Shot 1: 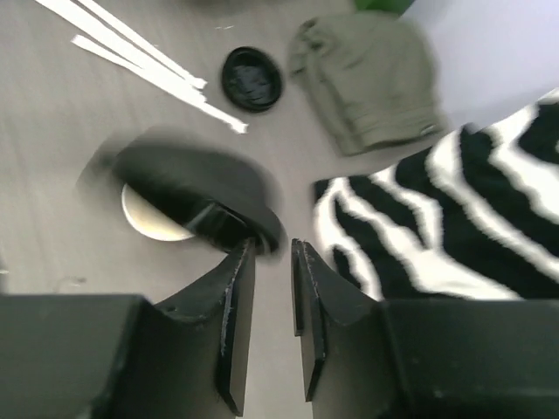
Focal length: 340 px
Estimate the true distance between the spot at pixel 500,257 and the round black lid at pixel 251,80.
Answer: 37.8cm
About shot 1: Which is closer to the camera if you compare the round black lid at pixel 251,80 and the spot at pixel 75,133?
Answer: the spot at pixel 75,133
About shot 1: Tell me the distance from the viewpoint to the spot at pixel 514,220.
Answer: 35.6cm
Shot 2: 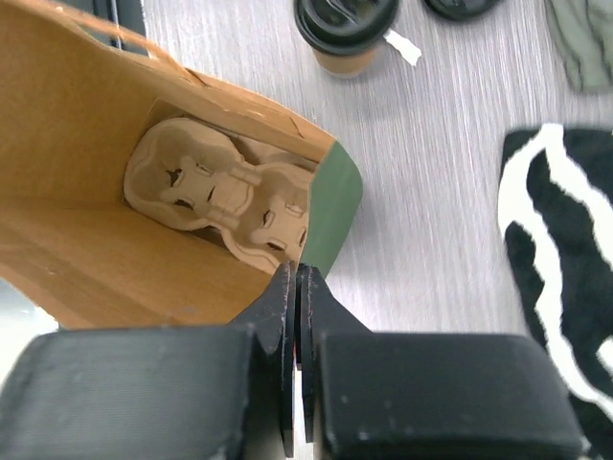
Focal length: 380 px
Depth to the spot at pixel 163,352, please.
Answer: 3.3cm
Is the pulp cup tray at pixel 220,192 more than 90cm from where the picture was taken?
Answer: no
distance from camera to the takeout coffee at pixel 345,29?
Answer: 29.4cm
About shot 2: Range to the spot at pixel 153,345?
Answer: 3.4cm
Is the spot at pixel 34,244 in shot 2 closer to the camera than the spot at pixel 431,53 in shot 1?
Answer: yes
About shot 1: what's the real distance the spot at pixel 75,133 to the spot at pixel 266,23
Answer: 33.8cm
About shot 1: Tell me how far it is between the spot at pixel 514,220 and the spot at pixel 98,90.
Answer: 50.2cm
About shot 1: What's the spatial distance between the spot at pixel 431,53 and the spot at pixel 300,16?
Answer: 23.4cm
